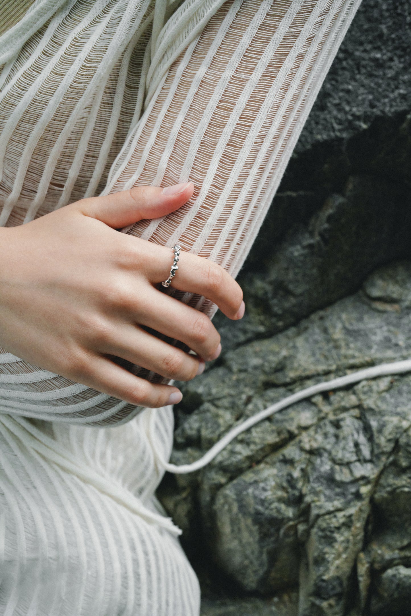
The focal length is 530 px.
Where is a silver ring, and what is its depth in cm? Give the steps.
Location: (173, 266)
Edges: (166, 287), (177, 244)
Span in pixels = √((177 - 166)² + (287 - 244)²) = 44 px
True span ≈ 1.8 cm
Depth = focal length · true span / span in pixels = 530 · 1.8 / 44 = 21.7 cm
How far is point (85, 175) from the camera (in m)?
0.248
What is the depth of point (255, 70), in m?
0.222
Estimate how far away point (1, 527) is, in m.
0.244
